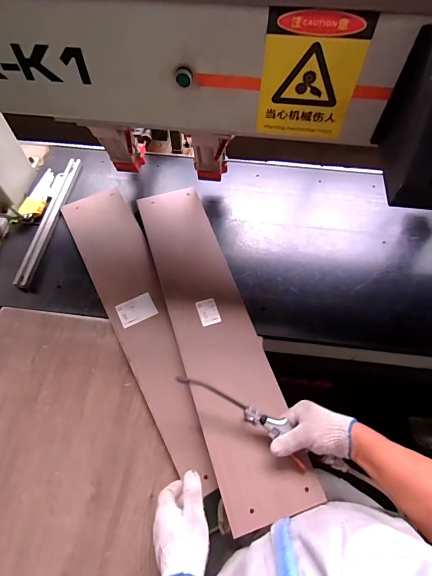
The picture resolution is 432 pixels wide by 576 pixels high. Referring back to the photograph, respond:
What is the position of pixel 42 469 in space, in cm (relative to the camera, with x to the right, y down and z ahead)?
(-30.8, 32.3, 61.1)

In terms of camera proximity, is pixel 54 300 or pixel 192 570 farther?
pixel 54 300

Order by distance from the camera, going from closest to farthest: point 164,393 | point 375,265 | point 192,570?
point 192,570 → point 164,393 → point 375,265

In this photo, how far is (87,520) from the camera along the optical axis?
572 mm

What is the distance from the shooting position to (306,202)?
36.52 inches

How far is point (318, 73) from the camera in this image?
52.5 cm

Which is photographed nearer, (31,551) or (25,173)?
(31,551)

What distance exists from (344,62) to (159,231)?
1.642 ft

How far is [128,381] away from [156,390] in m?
0.065

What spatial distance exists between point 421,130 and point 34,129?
0.859 metres

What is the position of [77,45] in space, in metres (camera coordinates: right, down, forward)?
(-0.215, -0.376, 0.533)

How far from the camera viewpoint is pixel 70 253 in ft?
2.691

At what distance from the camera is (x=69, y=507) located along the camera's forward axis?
1.898 ft

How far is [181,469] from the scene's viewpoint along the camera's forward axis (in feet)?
1.968

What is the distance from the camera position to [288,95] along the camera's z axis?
1.838 feet

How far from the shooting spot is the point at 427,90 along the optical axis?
45.0 centimetres

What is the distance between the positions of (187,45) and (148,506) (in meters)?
0.745

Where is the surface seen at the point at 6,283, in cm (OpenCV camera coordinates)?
(-48.1, -1.0, 78.9)

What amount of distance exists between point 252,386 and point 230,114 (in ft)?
1.642

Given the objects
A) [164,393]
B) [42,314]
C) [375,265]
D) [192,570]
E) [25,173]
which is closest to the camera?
[192,570]

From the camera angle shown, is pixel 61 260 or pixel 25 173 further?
pixel 25 173

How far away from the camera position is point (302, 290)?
0.798 meters

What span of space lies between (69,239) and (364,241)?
2.380 feet
